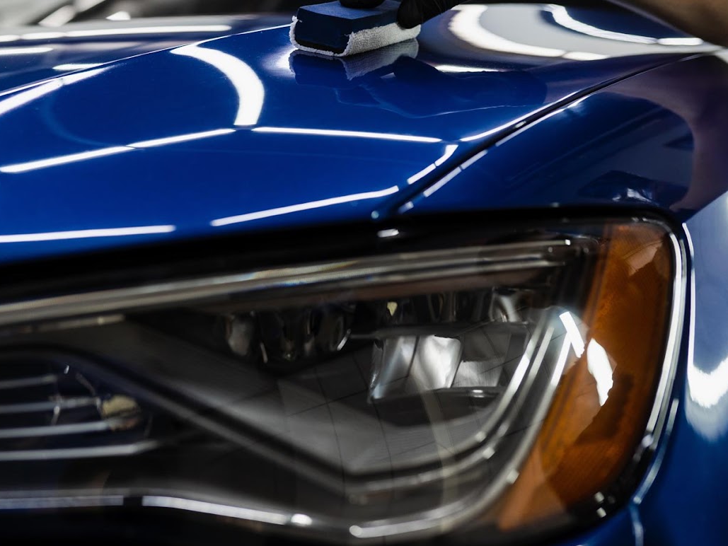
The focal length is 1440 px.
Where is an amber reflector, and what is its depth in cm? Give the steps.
Pixel: (603, 380)
Edge pixels: (539, 520), (659, 228)
Apparent size = sqrt((659 - 539)^2 + (520 - 228)^2) = 316 px
Actual size ≈ 15.7 cm
Depth = focal length * actual size / apparent size = 1440 * 15.7 / 316 = 71.5 cm
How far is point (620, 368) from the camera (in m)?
0.722
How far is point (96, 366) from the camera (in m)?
0.715
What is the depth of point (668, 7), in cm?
111.4
